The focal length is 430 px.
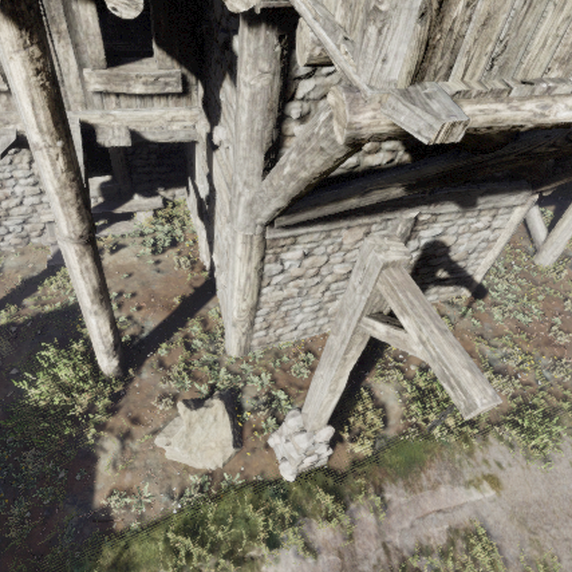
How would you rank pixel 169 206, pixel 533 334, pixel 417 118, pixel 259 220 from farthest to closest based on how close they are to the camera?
pixel 169 206, pixel 533 334, pixel 259 220, pixel 417 118

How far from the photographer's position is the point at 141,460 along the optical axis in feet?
22.8

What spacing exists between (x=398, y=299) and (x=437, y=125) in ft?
4.41

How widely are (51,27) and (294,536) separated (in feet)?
25.3

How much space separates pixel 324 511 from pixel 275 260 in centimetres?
383

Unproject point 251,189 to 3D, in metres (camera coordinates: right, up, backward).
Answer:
(-0.44, 1.19, -5.39)

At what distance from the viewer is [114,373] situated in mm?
7600

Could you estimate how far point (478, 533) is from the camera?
20.3 feet

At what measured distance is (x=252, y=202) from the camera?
216 inches

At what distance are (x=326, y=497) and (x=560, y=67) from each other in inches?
232

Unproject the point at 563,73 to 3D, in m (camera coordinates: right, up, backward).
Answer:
(1.81, 1.39, -2.89)

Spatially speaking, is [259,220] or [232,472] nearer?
[259,220]

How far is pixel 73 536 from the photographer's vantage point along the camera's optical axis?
6229 millimetres

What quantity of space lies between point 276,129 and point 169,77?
9.08 ft

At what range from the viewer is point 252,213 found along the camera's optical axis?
18.4ft

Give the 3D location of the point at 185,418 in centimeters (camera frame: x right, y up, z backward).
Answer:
(-164, -217, -686)

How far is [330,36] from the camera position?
2.88 meters

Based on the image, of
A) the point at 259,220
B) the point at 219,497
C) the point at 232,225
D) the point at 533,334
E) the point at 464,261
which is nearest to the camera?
the point at 259,220

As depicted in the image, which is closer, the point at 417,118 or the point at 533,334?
the point at 417,118

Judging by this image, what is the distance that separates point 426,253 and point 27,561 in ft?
26.3

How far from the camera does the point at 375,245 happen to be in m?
3.45

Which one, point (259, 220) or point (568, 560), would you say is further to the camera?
point (568, 560)

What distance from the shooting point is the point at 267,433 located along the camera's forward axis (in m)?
7.20
